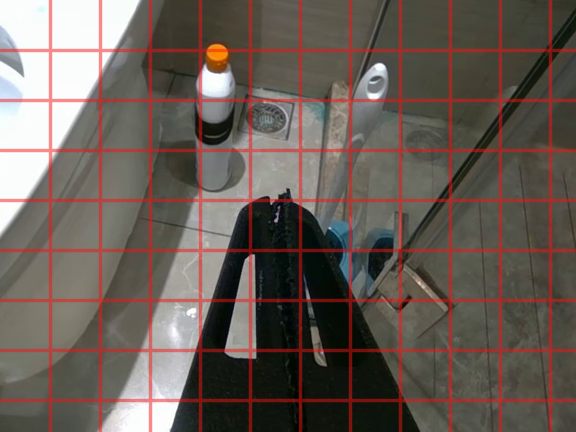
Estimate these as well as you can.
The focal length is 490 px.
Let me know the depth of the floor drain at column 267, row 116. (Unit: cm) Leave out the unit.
96.0
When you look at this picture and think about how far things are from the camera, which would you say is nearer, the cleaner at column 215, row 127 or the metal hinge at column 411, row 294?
metal hinge
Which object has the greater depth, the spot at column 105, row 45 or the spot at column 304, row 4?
spot at column 304, row 4
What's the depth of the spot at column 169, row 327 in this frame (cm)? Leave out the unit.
72.4
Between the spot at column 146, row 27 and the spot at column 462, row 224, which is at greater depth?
spot at column 146, row 27
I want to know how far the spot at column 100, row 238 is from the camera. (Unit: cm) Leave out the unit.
68.8
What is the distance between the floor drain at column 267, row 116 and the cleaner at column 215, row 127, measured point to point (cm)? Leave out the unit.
24.0
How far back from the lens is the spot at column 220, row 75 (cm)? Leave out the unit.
67.7
